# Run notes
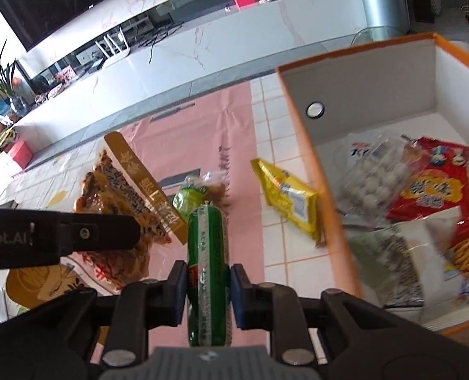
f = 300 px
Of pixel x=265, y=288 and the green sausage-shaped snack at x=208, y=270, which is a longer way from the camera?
green sausage-shaped snack at x=208, y=270
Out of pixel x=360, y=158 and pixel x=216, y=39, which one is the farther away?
pixel x=216, y=39
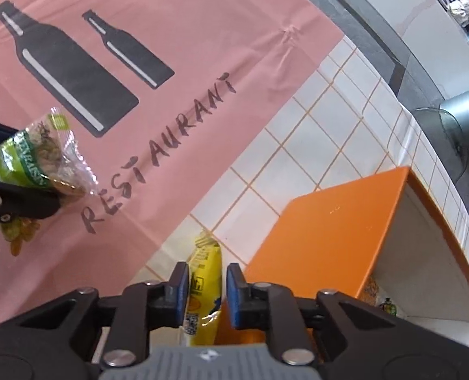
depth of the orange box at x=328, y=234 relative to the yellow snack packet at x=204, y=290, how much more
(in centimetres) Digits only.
4.3
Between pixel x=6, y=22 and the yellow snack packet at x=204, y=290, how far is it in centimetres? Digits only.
26.1
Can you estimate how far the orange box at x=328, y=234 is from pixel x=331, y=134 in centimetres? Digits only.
14.2
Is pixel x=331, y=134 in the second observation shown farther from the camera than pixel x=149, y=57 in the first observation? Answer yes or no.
no
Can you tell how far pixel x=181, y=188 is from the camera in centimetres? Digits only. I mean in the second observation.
21.1
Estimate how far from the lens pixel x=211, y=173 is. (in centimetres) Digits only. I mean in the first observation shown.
40.8
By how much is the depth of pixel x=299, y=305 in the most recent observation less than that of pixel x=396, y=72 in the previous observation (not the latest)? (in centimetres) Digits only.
22.1
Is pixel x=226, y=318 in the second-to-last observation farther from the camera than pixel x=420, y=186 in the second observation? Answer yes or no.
no
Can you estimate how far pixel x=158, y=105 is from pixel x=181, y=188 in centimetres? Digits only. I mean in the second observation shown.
6.5
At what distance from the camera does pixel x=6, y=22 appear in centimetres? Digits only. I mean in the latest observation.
17.3
